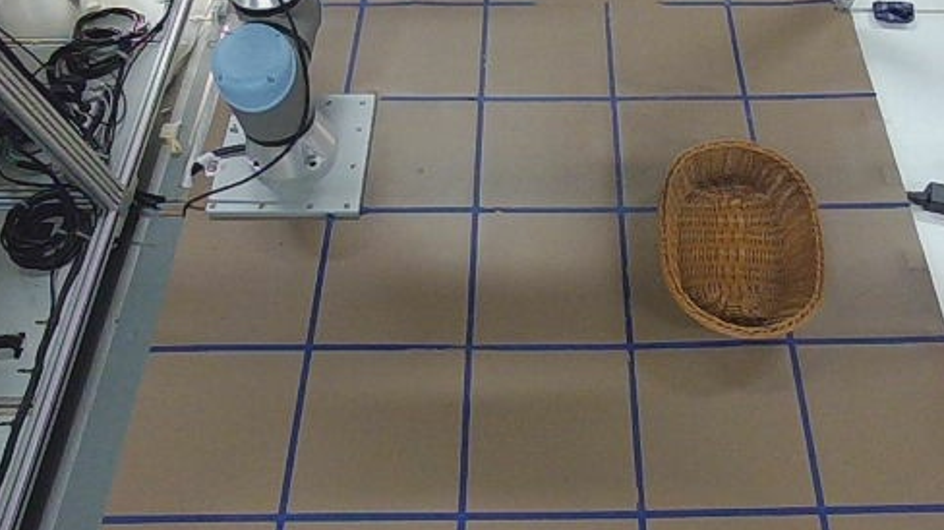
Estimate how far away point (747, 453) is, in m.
0.984
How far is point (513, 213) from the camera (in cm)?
118.1
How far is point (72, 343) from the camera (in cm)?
179.0
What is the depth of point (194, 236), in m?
1.158
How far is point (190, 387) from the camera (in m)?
1.034
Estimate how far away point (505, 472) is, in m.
0.976
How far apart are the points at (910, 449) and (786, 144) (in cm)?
53.4
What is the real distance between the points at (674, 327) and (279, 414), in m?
0.588
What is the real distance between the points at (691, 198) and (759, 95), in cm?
27.6
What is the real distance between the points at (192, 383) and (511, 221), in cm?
53.5
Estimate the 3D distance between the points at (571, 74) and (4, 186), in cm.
168.8
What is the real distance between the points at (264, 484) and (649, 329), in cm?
58.2
